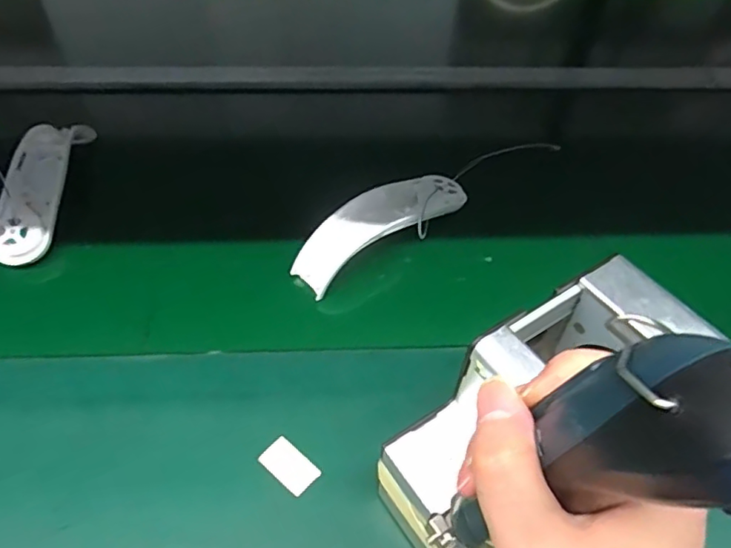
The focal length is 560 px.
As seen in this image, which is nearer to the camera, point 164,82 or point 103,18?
point 164,82

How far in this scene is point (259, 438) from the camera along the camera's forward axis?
1.354 feet

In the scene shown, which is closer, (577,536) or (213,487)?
(577,536)

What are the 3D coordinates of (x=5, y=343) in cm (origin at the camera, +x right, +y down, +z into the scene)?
(-34.1, 6.6, 53.4)

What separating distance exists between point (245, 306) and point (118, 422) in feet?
0.544

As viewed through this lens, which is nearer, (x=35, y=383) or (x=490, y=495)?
(x=490, y=495)

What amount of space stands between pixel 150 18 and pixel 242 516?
95.9 cm

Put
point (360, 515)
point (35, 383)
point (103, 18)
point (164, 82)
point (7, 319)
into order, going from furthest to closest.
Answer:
1. point (103, 18)
2. point (164, 82)
3. point (7, 319)
4. point (35, 383)
5. point (360, 515)

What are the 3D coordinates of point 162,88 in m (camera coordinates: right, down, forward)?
(-0.262, -0.240, 0.726)

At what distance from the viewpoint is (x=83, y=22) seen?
3.390ft

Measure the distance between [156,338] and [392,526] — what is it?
300 mm

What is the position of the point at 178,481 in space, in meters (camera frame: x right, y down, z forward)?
(-0.132, 0.147, 0.397)

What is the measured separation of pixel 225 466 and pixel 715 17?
1.162 meters

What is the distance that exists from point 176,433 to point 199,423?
1.8 cm

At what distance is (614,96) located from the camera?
3.303ft

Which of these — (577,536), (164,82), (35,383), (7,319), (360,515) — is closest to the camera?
(577,536)

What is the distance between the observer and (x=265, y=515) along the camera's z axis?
38.7 cm

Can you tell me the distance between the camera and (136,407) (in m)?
0.427

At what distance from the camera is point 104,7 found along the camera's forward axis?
3.258ft

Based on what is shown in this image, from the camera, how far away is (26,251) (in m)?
0.521

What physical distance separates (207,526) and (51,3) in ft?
3.206

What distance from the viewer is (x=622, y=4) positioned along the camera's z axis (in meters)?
1.038

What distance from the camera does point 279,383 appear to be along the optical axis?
0.442m
